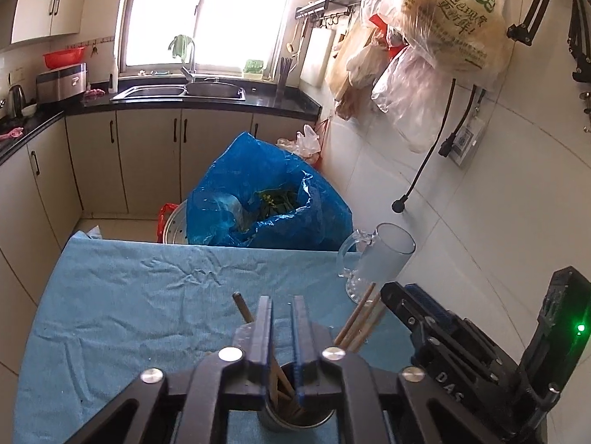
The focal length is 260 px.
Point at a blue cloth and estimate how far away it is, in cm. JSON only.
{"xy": [121, 309], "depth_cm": 35.0}
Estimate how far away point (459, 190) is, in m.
0.450
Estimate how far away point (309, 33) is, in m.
1.194
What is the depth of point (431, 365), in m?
0.109
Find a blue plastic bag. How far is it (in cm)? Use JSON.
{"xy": [223, 205], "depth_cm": 68.7}
